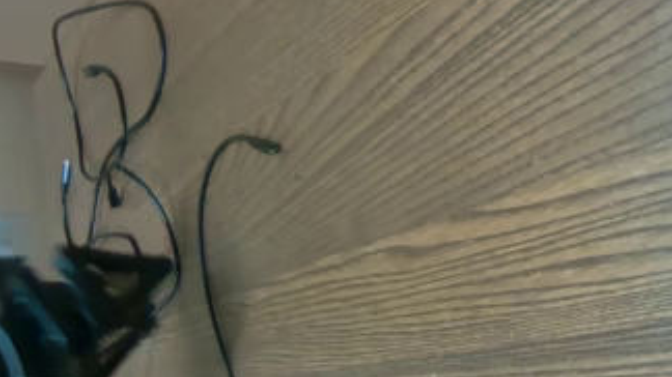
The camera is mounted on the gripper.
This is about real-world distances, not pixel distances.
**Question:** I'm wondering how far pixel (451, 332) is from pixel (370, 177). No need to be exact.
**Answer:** 4 inches.

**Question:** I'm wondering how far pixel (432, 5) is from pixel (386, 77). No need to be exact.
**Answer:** 2 inches.

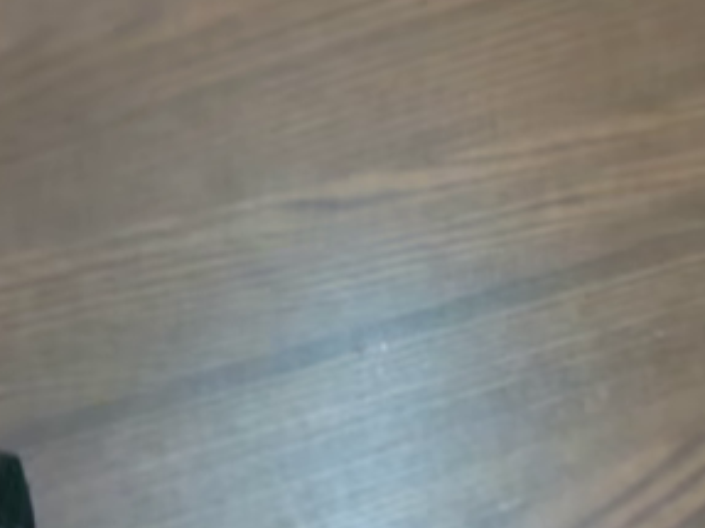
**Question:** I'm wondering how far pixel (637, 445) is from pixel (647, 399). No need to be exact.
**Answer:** 1 inch.

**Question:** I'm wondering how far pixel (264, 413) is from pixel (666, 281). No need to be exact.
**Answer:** 8 inches.

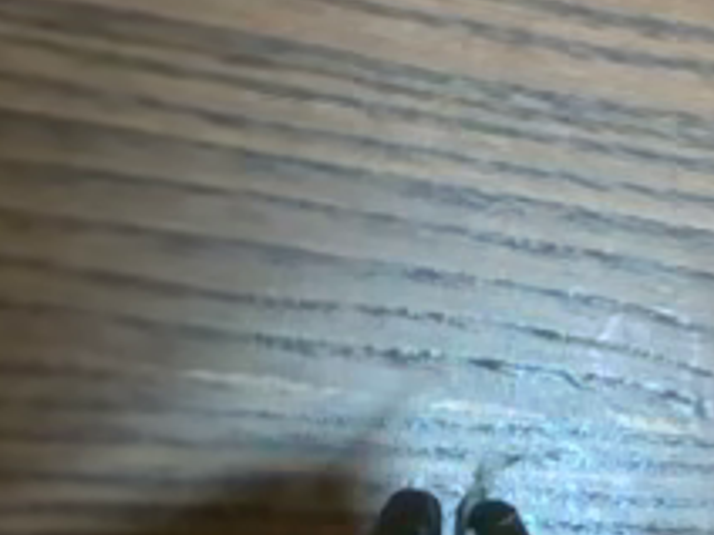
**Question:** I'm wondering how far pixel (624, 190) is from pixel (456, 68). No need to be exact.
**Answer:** 1 inch.

